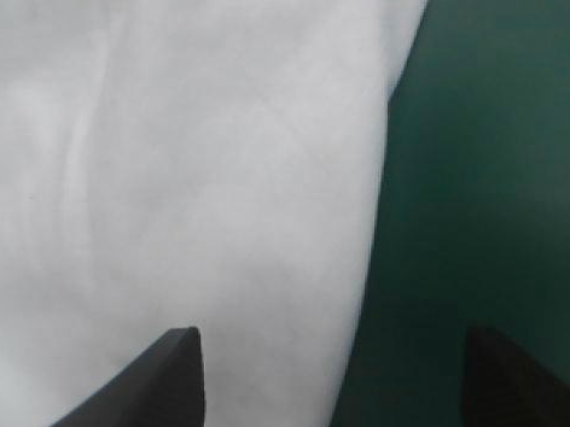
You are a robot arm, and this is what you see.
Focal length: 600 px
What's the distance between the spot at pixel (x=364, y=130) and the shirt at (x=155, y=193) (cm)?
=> 5.8
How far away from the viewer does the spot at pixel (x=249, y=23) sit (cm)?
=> 15.0
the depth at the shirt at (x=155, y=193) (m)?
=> 0.161
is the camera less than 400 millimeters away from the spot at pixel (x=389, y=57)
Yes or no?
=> yes
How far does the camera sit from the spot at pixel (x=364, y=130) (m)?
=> 0.148
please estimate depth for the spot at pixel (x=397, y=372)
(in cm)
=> 15.6
